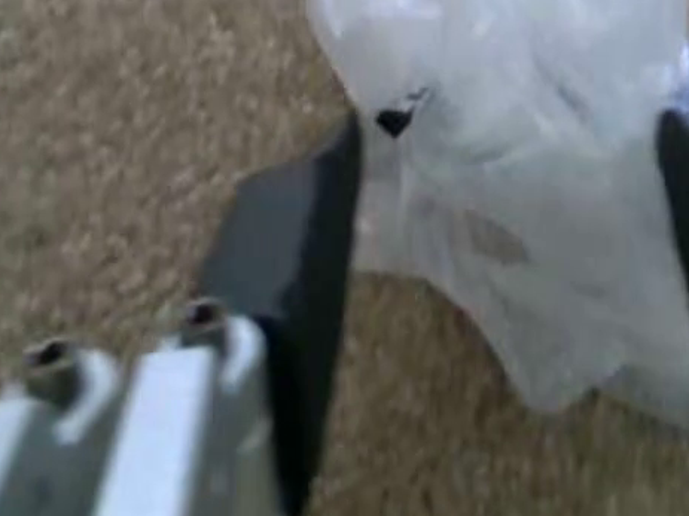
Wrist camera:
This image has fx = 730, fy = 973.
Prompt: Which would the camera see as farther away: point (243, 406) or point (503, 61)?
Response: Point (503, 61)

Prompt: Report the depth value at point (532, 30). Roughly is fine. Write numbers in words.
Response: Twelve centimetres

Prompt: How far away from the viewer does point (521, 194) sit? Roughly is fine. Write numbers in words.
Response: Thirteen centimetres

